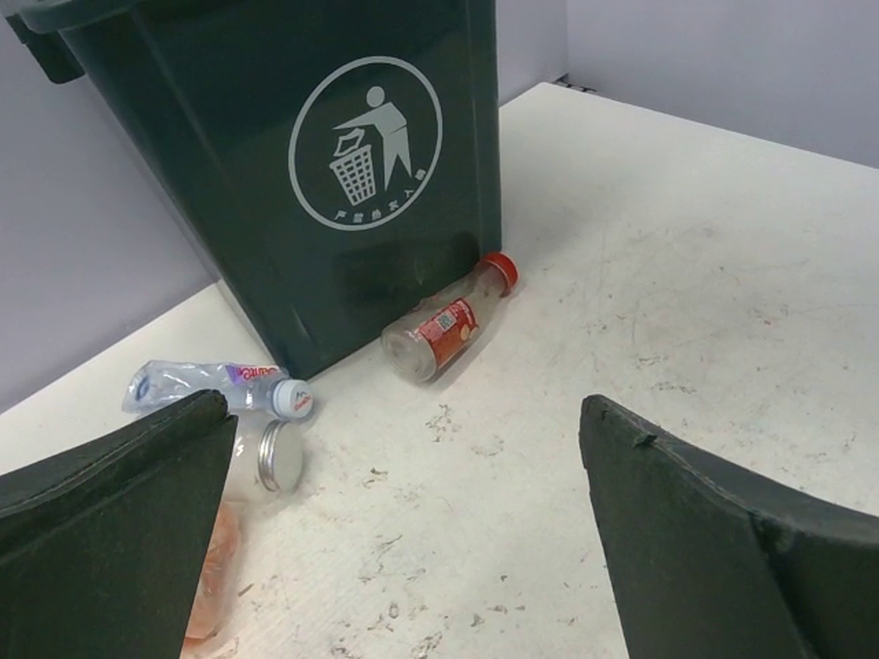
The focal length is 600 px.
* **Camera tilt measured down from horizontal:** 45°
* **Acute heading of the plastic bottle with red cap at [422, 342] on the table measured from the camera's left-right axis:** 44°
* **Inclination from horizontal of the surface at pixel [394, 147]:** 86°
